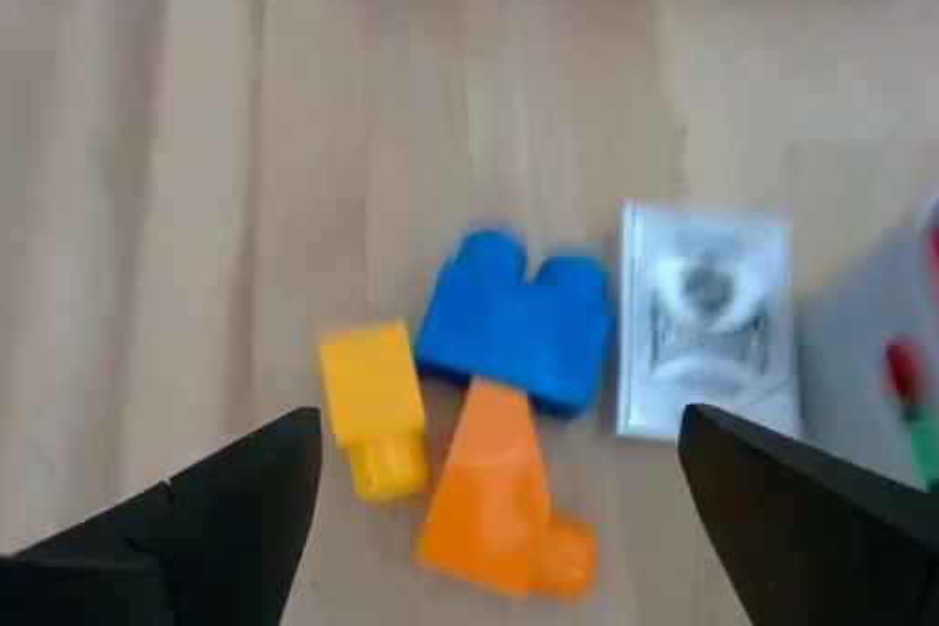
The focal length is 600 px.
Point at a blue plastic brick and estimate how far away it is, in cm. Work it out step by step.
Location: (515, 331)
Endpoints: (434, 291), (605, 348)
Span in the image = √((605 - 434)² + (348 - 291)²) = 180 px
Real span ≈ 6.3 cm
Depth = focal length · real span / span in the image = 600 · 6.3 / 180 = 21.0 cm
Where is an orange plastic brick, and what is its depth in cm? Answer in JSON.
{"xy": [499, 541], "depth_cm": 19.0}
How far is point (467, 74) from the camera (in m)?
0.277
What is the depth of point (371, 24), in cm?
28.4
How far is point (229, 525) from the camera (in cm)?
7.1
